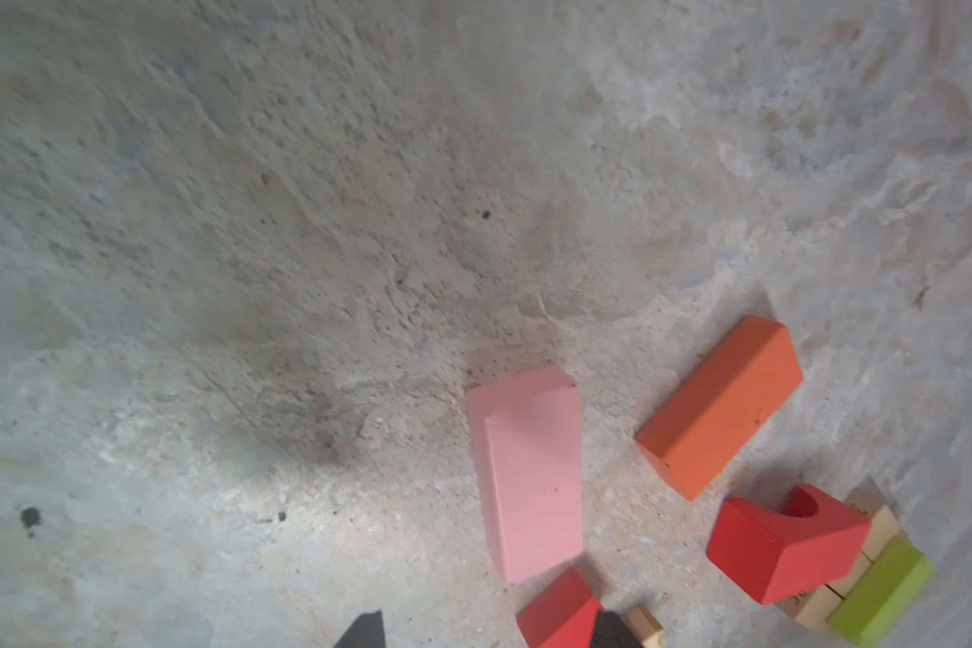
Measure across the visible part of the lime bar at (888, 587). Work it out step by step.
Real size ≈ 6.0 cm
Endpoints: (846, 639), (919, 550)
Size in the image = √((919 - 846)² + (639 - 550)²) = 115 px
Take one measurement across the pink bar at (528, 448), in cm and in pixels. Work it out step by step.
Real size ≈ 6.2 cm
Endpoints: (519, 374), (545, 570)
Size in the image = √((545 - 519)² + (570 - 374)²) = 198 px
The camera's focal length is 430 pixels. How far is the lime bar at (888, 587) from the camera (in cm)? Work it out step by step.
Distance from the camera = focal length × real size / size in the image = 430 × 6.0 / 115 = 22.4 cm
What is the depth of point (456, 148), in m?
0.101
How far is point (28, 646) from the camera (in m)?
0.103
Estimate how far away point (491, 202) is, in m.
0.108
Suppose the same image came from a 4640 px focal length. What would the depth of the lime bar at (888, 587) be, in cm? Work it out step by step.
Distance from the camera = focal length × real size / size in the image = 4640 × 6.0 / 115 = 242.1 cm
